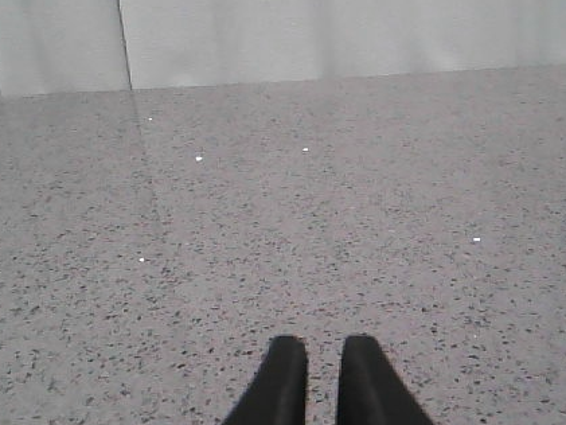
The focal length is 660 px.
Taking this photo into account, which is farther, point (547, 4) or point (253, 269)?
point (547, 4)

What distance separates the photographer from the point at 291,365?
9.9 cm

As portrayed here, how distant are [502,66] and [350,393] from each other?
0.579 m

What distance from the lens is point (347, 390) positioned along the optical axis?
0.313 feet

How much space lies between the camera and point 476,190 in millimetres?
370

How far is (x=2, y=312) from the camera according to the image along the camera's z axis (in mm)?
296

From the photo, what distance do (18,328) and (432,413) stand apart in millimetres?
172

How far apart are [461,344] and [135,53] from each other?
18.13 inches

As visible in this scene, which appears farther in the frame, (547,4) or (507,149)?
(547,4)

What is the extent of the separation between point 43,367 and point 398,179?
0.730 feet

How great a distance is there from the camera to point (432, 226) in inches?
13.24

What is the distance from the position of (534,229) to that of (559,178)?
0.224ft

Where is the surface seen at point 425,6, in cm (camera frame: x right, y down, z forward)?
(13.1, -19.0, 60.0)

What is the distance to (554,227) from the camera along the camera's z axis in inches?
12.78

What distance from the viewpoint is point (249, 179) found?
16.17 inches

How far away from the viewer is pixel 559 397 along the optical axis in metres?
0.220

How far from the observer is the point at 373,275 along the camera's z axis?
0.981 ft

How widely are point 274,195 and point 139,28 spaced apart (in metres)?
0.294

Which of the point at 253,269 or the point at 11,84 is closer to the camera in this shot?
the point at 253,269

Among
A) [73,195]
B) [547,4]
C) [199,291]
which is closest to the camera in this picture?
[199,291]

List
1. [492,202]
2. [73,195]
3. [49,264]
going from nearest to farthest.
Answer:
[49,264] < [492,202] < [73,195]

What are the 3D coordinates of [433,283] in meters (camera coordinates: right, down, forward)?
(0.066, 0.031, 0.288)

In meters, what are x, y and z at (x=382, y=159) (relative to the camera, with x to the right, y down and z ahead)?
(0.064, -0.034, 0.424)
